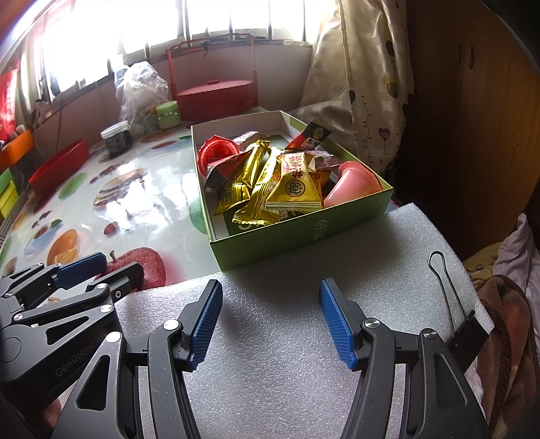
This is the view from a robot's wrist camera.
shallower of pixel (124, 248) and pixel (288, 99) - pixel (124, 248)
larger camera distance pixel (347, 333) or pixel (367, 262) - pixel (367, 262)
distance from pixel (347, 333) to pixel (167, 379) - 2.6 inches
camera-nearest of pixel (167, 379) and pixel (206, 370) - pixel (167, 379)
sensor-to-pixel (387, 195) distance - 5.9 inches
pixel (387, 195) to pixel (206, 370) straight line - 7.0 inches
